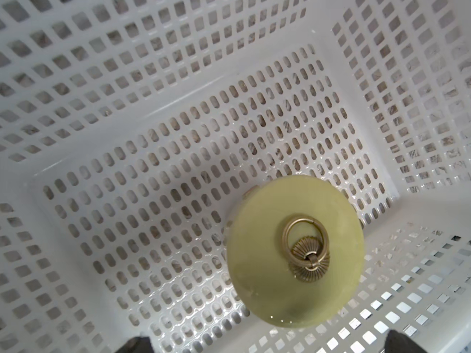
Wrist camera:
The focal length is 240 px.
Operator: Which half of the picture (right or left) would you mask so that the part of the white basket at (118,104) stays visible?
Robot: Right.
Operator: If I add a logo on one half, which half keeps it off the part of the white basket at (118,104), left or right?
Robot: Right.
